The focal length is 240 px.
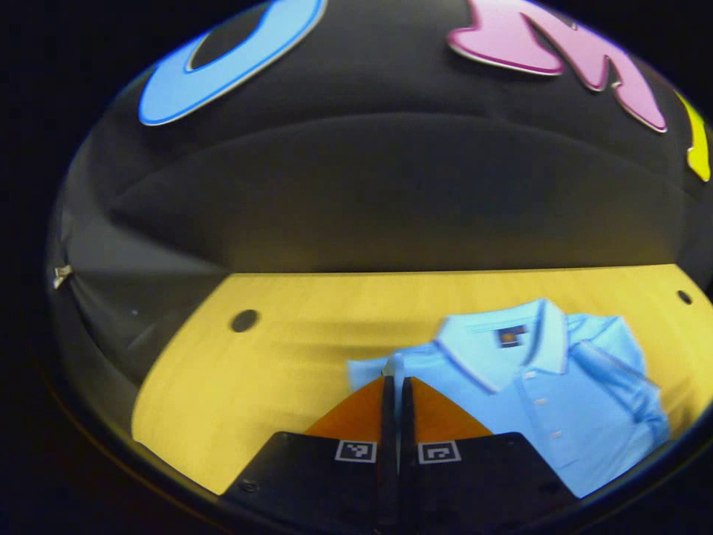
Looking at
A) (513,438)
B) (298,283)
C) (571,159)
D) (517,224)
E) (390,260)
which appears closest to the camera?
(513,438)

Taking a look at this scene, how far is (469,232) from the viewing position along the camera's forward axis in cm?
25.1

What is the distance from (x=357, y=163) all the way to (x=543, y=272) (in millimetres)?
318

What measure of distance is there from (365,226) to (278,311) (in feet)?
0.64

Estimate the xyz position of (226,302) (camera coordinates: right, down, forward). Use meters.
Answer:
(-0.243, 0.068, 0.390)

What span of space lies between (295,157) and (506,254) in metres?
0.28

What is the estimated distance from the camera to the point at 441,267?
309 mm

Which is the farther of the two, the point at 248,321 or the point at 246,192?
the point at 248,321

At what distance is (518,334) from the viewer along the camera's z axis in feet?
0.70

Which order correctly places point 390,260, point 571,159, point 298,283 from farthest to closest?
point 298,283
point 390,260
point 571,159

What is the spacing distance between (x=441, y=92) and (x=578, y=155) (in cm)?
16.2

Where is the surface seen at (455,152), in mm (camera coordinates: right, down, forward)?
(82, -118, 179)

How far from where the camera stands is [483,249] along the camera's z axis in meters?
0.27

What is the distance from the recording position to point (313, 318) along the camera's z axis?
0.32m

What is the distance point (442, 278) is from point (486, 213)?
0.14 meters

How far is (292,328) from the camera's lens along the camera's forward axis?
0.31 m

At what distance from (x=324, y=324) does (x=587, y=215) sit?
380mm

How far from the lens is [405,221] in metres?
0.26

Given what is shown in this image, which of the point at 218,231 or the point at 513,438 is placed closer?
the point at 513,438

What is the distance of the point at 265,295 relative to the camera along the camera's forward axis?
384mm

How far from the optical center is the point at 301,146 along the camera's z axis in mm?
195

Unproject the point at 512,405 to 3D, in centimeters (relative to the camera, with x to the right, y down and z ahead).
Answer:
(13.2, 14.3, 14.7)
